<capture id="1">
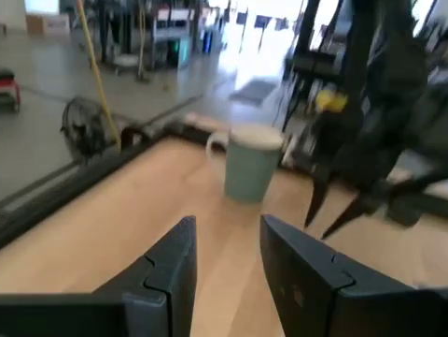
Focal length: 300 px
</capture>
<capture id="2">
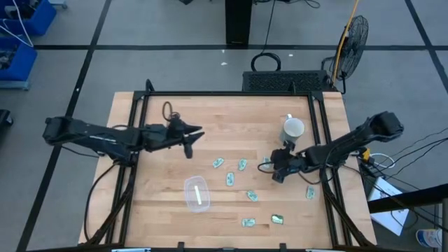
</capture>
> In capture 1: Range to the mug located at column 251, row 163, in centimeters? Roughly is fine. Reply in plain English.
Along the camera's viewing axis, the mug located at column 251, row 163 is 50 cm out.
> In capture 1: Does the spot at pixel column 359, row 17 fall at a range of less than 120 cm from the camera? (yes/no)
yes
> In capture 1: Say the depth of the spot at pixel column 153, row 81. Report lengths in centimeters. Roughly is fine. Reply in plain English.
The z-distance from the camera to the spot at pixel column 153, row 81 is 437 cm.
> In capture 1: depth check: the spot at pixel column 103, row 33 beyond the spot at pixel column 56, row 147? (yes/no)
yes
